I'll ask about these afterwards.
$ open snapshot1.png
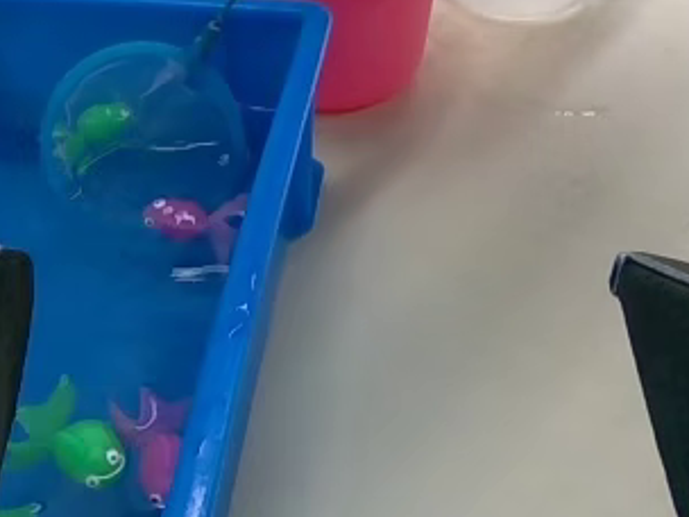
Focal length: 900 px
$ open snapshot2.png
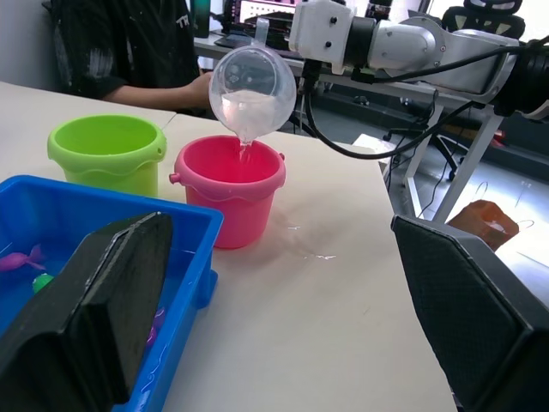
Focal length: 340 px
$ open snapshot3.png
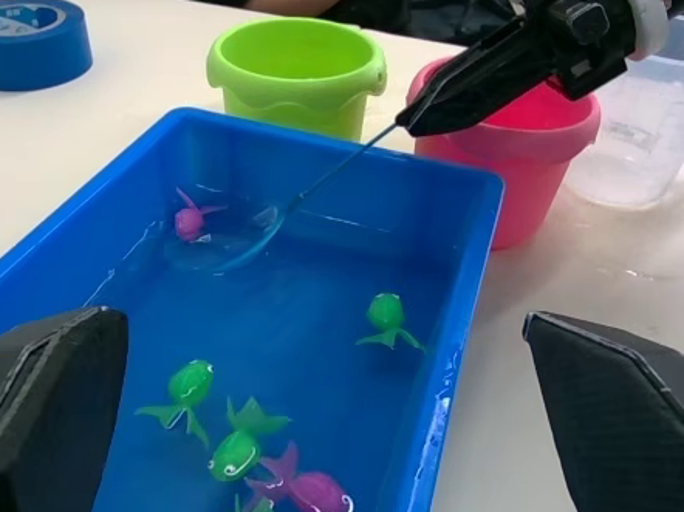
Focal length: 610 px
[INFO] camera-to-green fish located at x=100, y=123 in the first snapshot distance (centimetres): 33.9
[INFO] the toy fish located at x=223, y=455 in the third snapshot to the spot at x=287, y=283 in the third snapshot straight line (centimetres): 12.4
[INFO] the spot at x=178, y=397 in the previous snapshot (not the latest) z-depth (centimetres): 23.0
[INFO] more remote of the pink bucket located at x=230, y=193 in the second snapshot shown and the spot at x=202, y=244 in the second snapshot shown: pink bucket located at x=230, y=193 in the second snapshot shown
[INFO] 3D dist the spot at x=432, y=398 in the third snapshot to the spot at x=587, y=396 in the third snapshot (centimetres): 12.9
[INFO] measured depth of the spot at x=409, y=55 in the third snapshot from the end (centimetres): 40.4
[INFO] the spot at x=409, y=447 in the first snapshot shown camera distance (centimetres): 29.3
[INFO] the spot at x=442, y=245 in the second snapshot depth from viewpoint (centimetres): 7.5
